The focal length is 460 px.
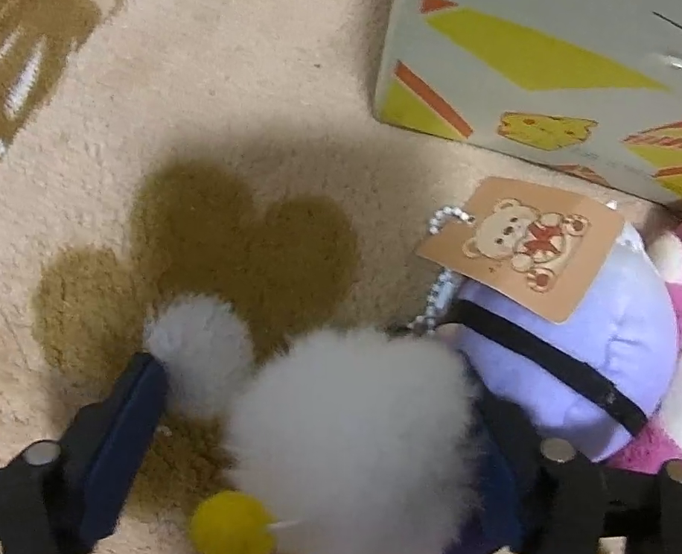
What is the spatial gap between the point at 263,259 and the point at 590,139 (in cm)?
10.6

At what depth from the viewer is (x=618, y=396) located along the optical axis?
9.4 centimetres

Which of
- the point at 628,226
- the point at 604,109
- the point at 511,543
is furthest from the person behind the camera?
the point at 628,226

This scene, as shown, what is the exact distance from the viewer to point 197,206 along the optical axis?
0.450 feet

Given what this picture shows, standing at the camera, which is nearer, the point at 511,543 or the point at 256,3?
the point at 511,543

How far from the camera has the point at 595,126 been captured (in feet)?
0.364

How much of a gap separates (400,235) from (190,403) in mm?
80

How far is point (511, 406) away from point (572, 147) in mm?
83

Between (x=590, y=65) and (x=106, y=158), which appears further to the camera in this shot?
(x=106, y=158)

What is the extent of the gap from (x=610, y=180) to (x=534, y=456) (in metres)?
0.108

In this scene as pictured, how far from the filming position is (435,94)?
119mm

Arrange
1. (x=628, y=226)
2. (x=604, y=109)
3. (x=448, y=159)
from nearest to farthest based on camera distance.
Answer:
(x=604, y=109)
(x=628, y=226)
(x=448, y=159)

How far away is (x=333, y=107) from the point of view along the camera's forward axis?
148 mm

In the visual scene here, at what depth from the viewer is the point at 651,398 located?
0.099 m

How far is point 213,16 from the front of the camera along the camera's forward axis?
14.9 centimetres

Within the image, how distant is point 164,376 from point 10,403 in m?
0.065

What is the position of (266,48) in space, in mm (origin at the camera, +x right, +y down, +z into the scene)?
(-26, -82, 149)

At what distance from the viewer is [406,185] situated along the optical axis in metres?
0.145

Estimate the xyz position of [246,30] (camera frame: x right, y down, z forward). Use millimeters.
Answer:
(-34, -90, 149)

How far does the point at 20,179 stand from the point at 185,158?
0.064 metres

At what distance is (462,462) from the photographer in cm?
9.1

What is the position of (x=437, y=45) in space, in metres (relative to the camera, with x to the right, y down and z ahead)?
(0.023, -0.053, 0.096)
